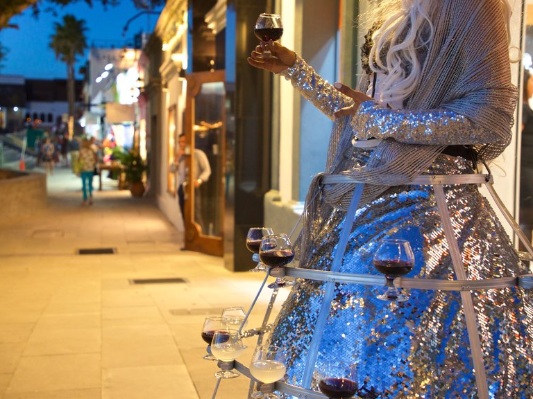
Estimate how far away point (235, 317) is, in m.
2.771
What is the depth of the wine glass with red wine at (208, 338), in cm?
266.8
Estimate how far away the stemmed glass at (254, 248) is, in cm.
263.7
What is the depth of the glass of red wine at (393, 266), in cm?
183.0
